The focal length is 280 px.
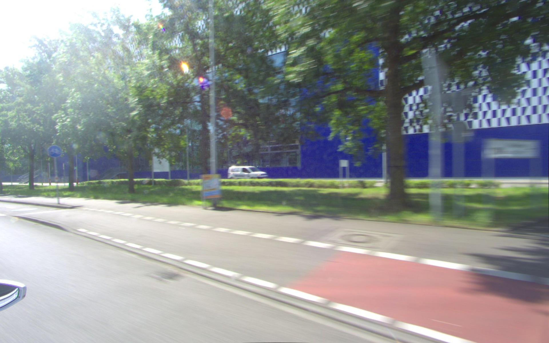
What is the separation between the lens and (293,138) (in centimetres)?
1639

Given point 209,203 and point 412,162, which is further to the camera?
point 412,162

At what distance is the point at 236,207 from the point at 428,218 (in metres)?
6.40

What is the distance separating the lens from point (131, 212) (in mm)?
10432

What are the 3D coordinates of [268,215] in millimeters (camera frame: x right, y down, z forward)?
(-187, 1167, 8884)

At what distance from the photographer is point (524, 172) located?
25.5 m

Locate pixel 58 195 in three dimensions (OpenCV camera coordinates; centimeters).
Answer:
(-1512, 126, 1959)

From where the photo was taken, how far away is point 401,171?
29.7 feet

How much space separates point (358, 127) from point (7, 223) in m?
15.0

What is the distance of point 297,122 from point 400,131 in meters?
7.36

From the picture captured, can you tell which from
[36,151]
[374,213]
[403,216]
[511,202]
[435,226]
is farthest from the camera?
[36,151]

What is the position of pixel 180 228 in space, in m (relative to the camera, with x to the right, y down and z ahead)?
(-2.55, 1.35, 7.57)

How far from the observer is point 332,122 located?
15.6 meters

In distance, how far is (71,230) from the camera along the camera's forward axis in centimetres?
795

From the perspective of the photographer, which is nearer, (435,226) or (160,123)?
(435,226)

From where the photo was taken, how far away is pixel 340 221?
24.5ft

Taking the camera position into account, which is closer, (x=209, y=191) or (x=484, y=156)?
(x=209, y=191)

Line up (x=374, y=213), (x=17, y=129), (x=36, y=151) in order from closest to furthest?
(x=374, y=213), (x=17, y=129), (x=36, y=151)

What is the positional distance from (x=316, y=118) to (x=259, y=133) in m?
3.37

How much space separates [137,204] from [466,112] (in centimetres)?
1286

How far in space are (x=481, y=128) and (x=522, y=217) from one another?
2501 centimetres

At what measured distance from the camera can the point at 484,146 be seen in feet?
88.6

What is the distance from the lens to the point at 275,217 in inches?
332
